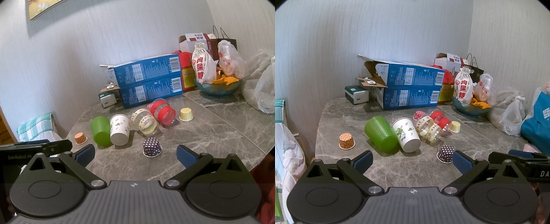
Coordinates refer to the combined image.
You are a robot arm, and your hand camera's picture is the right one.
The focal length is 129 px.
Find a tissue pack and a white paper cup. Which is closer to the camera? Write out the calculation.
Tissue pack: at (356, 95), depth ≈ 55.0 cm
White paper cup: at (406, 137), depth ≈ 31.5 cm
Comparison: 31.5 < 55.0
Closer to the camera: white paper cup
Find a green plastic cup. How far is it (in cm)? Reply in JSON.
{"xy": [380, 134], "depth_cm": 30.7}
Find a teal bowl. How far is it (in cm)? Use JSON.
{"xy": [469, 107], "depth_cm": 56.9}
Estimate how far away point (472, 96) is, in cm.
63.0
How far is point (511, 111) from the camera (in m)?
0.522
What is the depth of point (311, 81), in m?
0.497
